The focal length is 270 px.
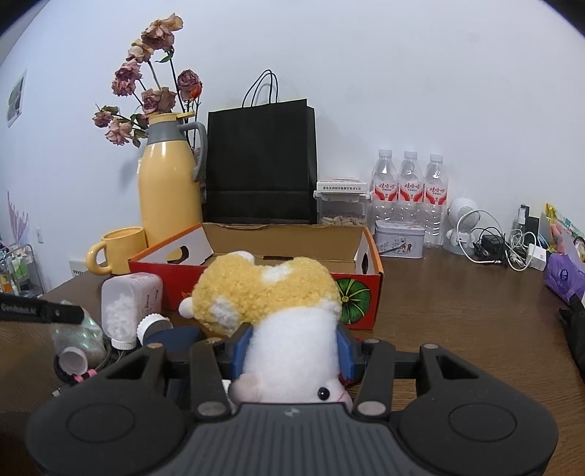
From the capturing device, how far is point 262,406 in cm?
5.9

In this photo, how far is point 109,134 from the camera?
1.612 feet

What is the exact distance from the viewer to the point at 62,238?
101.4 cm

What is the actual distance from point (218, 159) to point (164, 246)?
0.29m

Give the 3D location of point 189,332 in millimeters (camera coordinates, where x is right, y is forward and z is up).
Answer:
(-98, 240, -65)

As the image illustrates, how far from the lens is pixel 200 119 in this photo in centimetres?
67.0

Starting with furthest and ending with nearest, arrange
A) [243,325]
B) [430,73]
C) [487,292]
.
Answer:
1. [430,73]
2. [487,292]
3. [243,325]

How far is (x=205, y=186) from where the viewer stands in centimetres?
62.4

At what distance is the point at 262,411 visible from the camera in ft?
0.19

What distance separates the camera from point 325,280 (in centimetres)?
15.3

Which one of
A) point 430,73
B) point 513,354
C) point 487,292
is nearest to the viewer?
point 513,354

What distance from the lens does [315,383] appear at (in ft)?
0.33

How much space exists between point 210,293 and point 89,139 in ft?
3.73

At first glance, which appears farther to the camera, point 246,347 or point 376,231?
point 376,231

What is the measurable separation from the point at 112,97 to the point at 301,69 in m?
0.72

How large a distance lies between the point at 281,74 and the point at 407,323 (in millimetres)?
651

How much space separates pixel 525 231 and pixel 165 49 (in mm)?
935

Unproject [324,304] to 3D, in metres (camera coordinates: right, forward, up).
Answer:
(0.017, 0.141, -0.021)

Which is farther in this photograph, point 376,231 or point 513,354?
point 376,231

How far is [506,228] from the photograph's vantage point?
571mm

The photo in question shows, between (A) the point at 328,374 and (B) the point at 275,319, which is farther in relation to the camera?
(B) the point at 275,319

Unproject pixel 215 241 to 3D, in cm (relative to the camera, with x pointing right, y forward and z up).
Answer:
(-15.9, 54.3, 4.5)

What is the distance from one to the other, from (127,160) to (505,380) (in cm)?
110.2
